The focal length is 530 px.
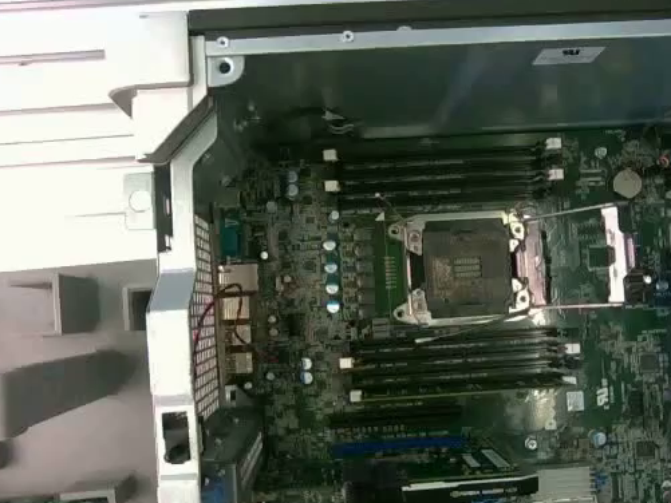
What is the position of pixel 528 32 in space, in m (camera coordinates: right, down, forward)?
(0.079, -0.090, 0.220)

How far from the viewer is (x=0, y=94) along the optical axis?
0.386 m

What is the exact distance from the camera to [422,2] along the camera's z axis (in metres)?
0.219

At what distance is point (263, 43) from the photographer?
217 millimetres

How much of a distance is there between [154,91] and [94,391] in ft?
0.668

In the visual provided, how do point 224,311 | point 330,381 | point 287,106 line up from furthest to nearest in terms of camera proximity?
point 330,381 > point 224,311 > point 287,106

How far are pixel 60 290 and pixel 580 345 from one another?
0.343 metres

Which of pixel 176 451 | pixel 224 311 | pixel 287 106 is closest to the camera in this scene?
pixel 176 451

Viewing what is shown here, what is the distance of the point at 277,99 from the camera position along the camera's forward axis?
28.7cm

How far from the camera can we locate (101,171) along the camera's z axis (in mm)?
381

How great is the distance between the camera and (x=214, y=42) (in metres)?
0.216

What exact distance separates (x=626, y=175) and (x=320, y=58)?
0.813ft

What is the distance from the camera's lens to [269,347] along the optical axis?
0.350 meters

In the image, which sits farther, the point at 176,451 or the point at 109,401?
the point at 109,401

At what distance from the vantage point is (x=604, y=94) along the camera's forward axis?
0.314 meters

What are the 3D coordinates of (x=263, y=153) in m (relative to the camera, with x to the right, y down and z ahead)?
(-0.049, -0.067, 0.368)

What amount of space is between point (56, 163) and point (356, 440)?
287 mm

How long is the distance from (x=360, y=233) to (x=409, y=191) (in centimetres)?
4.4

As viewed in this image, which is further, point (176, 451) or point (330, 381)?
point (330, 381)

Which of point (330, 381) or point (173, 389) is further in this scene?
point (330, 381)

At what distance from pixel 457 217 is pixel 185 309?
8.50 inches

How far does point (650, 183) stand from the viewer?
0.367 m

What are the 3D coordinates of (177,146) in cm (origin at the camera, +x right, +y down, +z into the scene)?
(-6.6, -4.4, 22.5)
